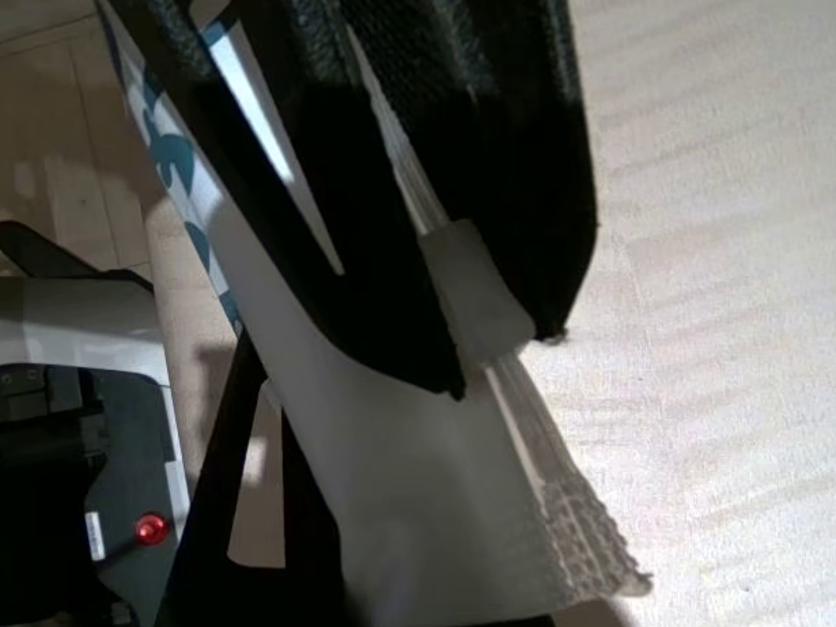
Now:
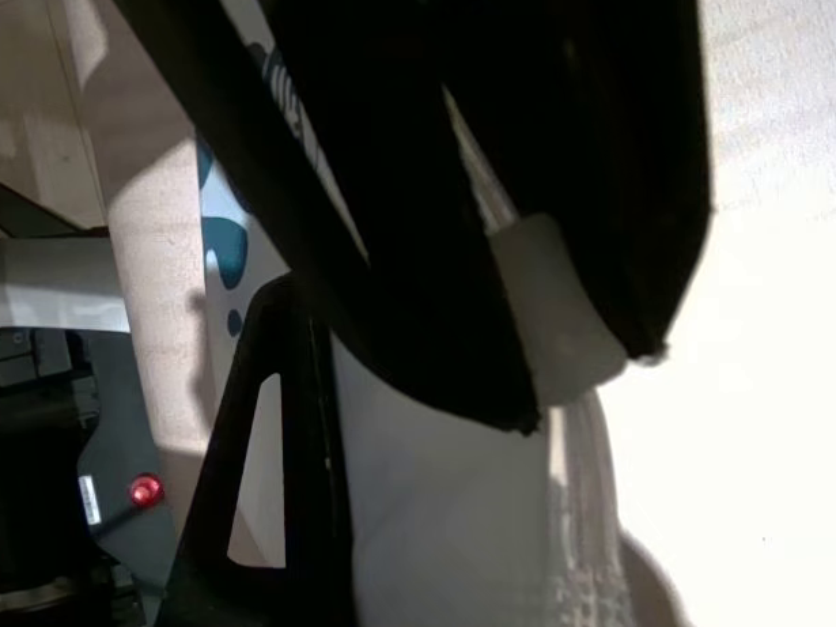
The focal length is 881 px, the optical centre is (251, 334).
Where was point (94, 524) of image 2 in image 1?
[98, 560]
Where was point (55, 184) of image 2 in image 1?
[71, 225]
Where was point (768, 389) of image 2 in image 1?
[752, 453]
